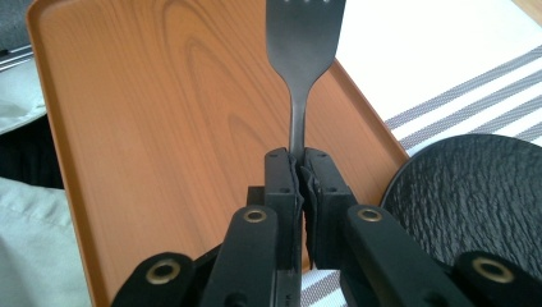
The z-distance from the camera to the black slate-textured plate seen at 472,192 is 22.2cm.
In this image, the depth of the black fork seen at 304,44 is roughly 10.2cm.
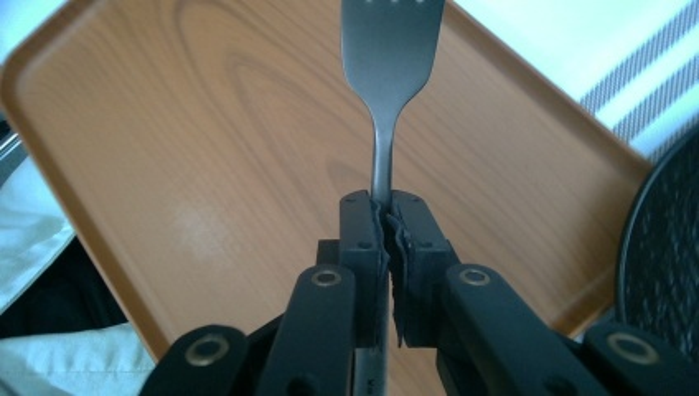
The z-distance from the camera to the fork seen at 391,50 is 9.6cm.
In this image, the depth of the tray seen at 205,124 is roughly 23.7cm.
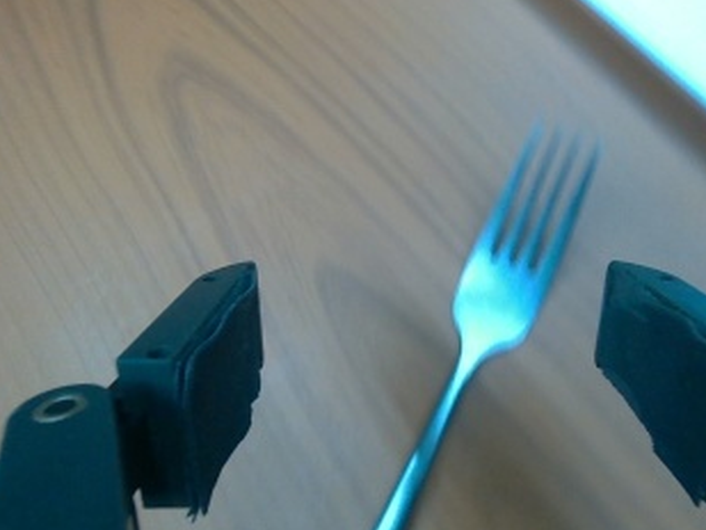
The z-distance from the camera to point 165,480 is 7.0cm.
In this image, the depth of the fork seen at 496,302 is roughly 14.5cm.
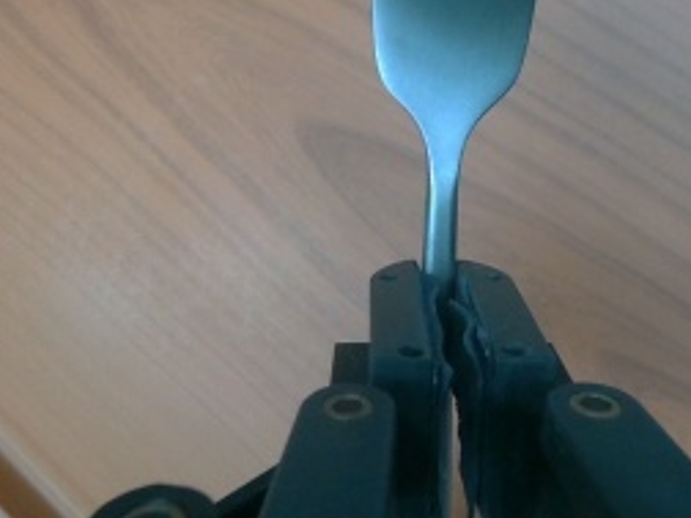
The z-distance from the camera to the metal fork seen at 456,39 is 9.2cm.
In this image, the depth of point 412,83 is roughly 9.5cm.
